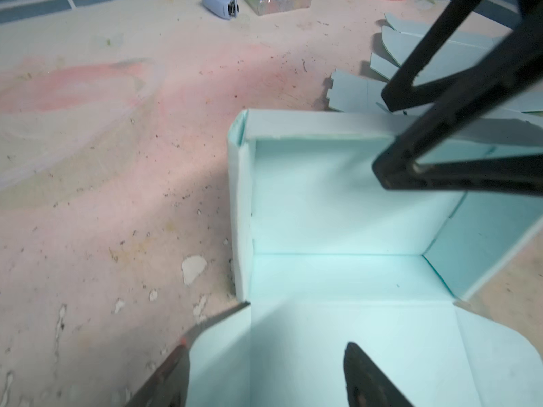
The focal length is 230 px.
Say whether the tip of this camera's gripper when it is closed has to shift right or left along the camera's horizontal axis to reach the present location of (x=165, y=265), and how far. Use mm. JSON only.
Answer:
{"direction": "left", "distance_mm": 78}

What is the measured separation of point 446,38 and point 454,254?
126 mm

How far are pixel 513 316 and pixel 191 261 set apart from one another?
9.66 inches

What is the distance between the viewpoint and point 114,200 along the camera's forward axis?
198mm

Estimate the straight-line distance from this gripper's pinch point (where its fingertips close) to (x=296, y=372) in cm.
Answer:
6.8

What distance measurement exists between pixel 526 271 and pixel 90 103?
0.45 meters

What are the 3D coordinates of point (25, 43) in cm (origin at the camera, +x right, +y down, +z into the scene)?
(-33.3, -20.3, 31.7)

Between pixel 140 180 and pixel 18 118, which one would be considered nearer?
pixel 140 180

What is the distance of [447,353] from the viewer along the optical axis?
0.499 ft

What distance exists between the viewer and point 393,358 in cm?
14.8

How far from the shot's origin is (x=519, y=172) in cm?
7.7

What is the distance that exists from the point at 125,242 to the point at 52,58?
0.29 m

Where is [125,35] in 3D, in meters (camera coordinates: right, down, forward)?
(-0.212, -0.226, 0.343)

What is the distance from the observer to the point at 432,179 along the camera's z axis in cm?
9.4

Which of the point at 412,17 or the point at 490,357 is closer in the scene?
the point at 490,357

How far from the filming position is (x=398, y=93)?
0.476ft

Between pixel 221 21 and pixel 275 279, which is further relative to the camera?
pixel 221 21

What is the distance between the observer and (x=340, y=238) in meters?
0.17

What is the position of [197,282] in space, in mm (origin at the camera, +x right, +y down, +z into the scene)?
(-56, 55, 166)

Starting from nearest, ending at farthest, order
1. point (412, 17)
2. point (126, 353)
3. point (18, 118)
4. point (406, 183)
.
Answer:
point (406, 183) → point (126, 353) → point (18, 118) → point (412, 17)

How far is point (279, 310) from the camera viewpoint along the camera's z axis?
157mm

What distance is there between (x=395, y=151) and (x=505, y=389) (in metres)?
0.17

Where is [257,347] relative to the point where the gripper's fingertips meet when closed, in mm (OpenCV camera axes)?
(-6, 31, 55)

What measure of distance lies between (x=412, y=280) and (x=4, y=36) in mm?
569

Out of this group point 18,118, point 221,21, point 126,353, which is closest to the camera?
point 126,353

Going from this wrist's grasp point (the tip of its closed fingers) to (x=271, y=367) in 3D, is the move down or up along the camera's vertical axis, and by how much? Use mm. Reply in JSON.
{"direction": "down", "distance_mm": 40}

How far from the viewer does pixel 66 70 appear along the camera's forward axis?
11.48 inches
